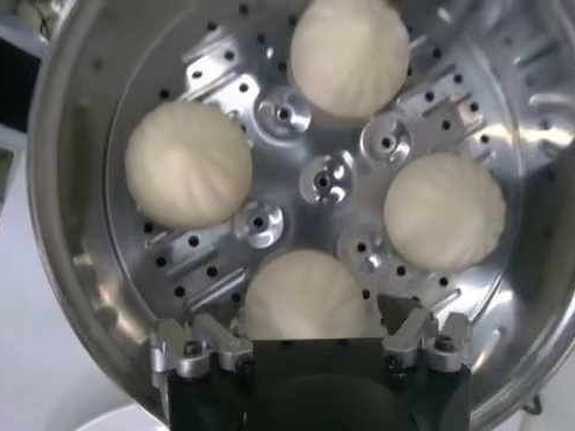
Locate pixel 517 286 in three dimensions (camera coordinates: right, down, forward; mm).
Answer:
(144, 44, 235)

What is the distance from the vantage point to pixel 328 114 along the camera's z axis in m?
0.243

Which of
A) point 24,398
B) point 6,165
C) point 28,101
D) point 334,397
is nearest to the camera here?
point 334,397

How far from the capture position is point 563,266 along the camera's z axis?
0.208 m

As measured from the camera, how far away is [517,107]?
0.816ft

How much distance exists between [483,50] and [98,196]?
0.860 ft

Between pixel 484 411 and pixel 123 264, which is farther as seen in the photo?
pixel 123 264

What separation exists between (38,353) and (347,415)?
0.394m

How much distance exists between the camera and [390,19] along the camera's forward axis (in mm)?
208

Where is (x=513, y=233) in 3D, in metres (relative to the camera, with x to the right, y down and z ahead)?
(0.151, 0.012, 0.252)

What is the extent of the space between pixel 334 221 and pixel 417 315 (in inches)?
3.71

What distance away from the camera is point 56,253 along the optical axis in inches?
7.11

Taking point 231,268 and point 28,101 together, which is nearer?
point 231,268

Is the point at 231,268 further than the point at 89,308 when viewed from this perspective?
Yes

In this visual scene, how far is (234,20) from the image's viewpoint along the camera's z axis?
258mm

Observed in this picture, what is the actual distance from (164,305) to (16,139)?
856 millimetres

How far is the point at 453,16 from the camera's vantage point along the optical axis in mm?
253

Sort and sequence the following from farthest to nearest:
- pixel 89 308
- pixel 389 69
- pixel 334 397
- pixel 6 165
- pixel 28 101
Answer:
pixel 6 165, pixel 28 101, pixel 389 69, pixel 89 308, pixel 334 397

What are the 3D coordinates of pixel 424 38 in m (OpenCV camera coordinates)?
(0.094, -0.122, 0.263)

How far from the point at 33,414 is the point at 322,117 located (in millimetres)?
407

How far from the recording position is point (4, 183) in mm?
974

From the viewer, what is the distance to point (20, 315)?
0.390m

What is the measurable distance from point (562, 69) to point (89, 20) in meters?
0.253
